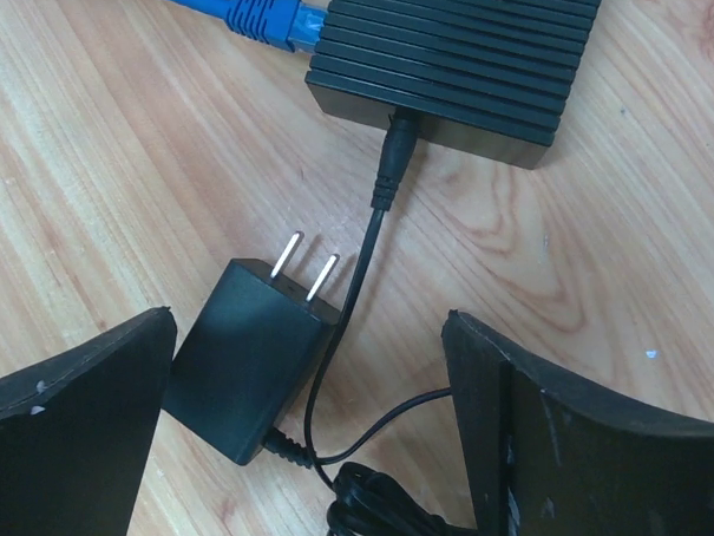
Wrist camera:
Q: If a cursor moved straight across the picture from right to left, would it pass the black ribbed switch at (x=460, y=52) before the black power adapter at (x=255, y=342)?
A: yes
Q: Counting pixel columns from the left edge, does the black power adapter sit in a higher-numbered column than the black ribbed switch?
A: no
